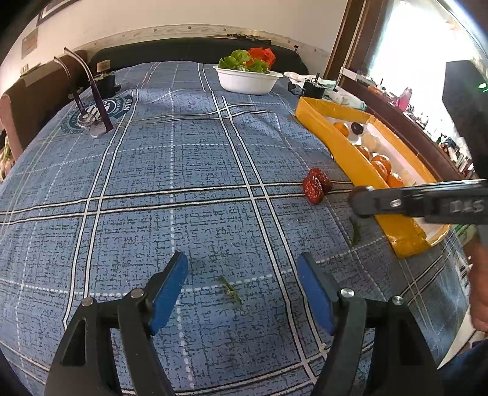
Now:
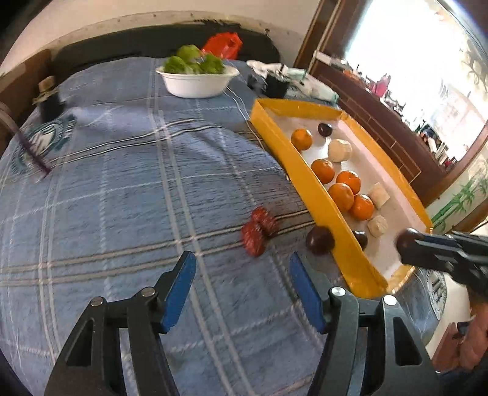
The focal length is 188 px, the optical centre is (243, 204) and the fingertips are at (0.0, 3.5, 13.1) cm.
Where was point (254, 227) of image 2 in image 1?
[314, 178]
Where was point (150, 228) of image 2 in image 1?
[221, 174]
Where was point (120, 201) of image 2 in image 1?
[189, 153]
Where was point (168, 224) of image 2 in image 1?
[238, 172]
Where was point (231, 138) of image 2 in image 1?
[285, 122]
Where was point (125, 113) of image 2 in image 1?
[187, 95]
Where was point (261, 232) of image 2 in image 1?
[320, 184]
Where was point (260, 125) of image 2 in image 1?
[305, 118]
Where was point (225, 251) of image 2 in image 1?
[289, 197]
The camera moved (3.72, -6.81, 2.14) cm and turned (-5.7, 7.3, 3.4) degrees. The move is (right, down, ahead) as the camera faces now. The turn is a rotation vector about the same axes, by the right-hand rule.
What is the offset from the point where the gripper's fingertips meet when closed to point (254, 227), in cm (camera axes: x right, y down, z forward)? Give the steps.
Match in image 1: (314, 178)
Lens distortion: small
With the camera's turn undone = (314, 178) rotated by (5.7, -7.3, -3.4) degrees = (287, 157)
Shift in y = 157 - 227 = -70 px
Pixels from centre = 157 - 204 = -47 px
Depth = (focal length × move down - pixels from centre × move ahead) / shift = (188 × (-6.81) - (-47) × 2.14) / (-70) = (-1280.28 - (-100.58)) / (-70) = -1179.7 / (-70) = 16.9 cm
Right of the camera = (x - centre x) × depth / focal length = (254 - 243) × 16.9 / 188 = 1.0 cm
Down from the camera = (y - centre y) × depth / focal length = (227 - 204) × 16.9 / 188 = 2.1 cm
Offset = (right, down, depth) - fingertips = (1.0, 2.1, 16.9) - (0.0, 3.5, 13.1) = (1.0, -1.4, 3.8) cm
Between the fingers? no
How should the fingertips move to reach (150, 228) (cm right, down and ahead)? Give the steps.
Match in image 1: (221, 174)
Lens distortion: small
With the camera's turn undone = (221, 174) rotated by (5.7, -7.3, -3.4) degrees = (193, 156)
Shift in y = 156 - 228 = -72 px
Pixels from centre = 156 - 204 = -48 px
Depth = (focal length × move down - pixels from centre × move ahead) / shift = (188 × (-6.81) - (-48) × 2.14) / (-72) = (-1280.28 - (-102.72)) / (-72) = -1177.56 / (-72) = 16.4 cm
Right of the camera ≈ -8.9 cm
Down from the camera ≈ 2.2 cm
Offset = (right, down, depth) - fingertips = (-8.9, 2.2, 16.4) - (0.0, 3.5, 13.1) = (-8.9, -1.3, 3.3) cm
Between the fingers? no
